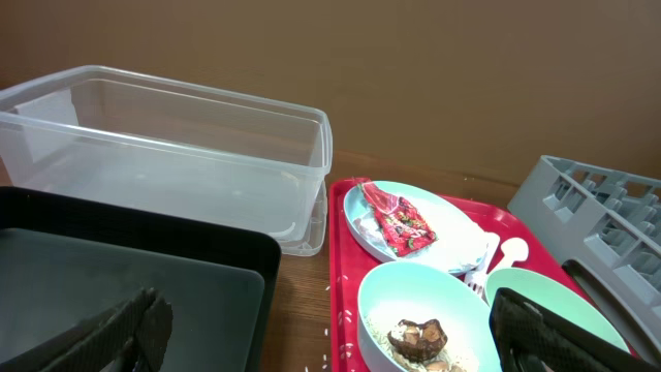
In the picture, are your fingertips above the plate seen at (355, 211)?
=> No.
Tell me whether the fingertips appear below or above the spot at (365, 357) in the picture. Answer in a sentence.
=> The fingertips appear above the spot at (365, 357) in the picture.
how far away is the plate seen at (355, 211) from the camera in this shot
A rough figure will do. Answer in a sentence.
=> I'd say 44 cm.
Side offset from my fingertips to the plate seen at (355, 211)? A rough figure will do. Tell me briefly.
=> Around 3 cm right.
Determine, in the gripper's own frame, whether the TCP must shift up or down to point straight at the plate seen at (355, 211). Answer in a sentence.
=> You'd move down.
